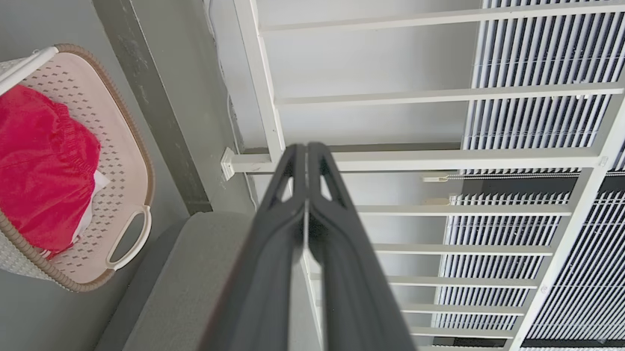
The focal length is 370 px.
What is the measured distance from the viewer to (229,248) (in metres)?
0.703

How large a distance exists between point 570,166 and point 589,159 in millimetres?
46

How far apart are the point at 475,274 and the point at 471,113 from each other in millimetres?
679

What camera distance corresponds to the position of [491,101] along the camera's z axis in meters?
0.874

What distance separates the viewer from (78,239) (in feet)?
1.730

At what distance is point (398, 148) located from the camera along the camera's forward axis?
3.707ft

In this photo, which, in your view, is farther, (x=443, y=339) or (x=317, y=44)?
(x=443, y=339)

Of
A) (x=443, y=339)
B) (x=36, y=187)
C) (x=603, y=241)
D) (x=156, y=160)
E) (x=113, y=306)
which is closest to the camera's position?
(x=36, y=187)

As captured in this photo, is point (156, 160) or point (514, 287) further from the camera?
point (514, 287)

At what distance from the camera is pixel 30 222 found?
1.410 ft

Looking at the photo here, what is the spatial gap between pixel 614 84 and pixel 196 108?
0.953 metres

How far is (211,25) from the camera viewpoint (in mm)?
969

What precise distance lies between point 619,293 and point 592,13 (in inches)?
41.72

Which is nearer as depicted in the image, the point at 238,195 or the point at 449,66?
the point at 449,66

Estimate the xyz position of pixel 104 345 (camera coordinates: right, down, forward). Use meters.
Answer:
(-0.337, 0.276, 0.597)

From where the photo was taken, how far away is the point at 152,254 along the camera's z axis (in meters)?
0.739

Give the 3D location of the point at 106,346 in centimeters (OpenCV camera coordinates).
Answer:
(-33.2, 27.6, 59.4)

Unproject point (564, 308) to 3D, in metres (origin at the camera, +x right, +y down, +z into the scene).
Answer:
(0.905, 0.476, 1.388)

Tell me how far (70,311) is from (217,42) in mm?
755

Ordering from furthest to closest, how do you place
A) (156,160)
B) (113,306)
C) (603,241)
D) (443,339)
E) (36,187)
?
(443,339), (603,241), (156,160), (113,306), (36,187)

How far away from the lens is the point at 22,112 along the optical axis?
423 mm

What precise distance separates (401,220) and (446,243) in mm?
162

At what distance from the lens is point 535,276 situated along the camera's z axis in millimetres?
1238
